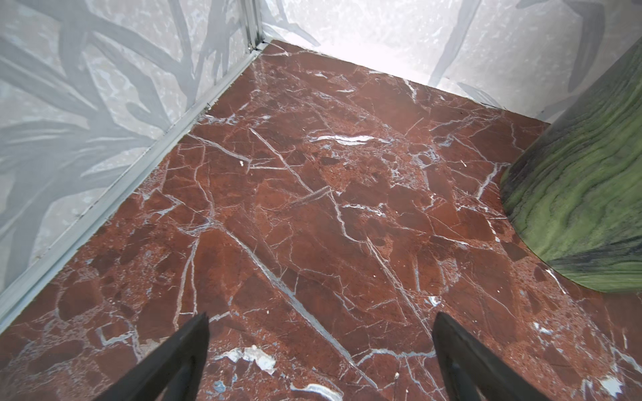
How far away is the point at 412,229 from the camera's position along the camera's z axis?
27.8cm

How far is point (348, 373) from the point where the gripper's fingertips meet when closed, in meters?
0.150

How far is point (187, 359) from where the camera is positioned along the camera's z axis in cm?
8.1

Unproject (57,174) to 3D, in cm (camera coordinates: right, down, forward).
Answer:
(-31.7, -2.8, 27.1)

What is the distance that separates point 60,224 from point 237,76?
319 mm

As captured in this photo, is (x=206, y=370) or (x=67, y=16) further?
(x=67, y=16)

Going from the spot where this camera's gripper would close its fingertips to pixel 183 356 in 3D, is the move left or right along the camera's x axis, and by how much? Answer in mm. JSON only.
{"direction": "left", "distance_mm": 47}

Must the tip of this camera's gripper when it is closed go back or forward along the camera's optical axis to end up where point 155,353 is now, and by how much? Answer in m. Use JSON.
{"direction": "back", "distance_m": 0.022}

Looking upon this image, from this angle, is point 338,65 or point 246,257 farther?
point 338,65

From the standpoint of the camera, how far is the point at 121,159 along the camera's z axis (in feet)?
1.096

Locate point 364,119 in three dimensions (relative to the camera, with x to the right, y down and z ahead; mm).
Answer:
(73, -123, 367)

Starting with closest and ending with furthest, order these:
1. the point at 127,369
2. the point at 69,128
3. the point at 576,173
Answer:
the point at 127,369 → the point at 576,173 → the point at 69,128

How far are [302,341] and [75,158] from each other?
345mm

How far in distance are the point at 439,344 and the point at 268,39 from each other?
0.573m

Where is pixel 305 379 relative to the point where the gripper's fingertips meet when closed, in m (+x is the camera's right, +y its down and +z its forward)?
(-0.012, 0.099, 0.106)

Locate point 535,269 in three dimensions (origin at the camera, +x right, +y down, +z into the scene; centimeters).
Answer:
(25.4, 7.7, 26.5)

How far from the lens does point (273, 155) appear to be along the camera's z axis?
1.042 feet

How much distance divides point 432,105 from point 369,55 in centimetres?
15.9

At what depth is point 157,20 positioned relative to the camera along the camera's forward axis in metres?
0.318

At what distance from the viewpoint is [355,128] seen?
1.165ft

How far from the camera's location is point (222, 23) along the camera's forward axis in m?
0.423

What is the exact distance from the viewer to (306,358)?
0.208 meters

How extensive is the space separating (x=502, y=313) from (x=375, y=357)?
0.479ft

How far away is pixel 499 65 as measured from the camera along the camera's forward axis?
38.8 cm

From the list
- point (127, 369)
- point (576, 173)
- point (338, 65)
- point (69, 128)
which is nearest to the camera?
point (127, 369)

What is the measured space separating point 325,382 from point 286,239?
13.2cm
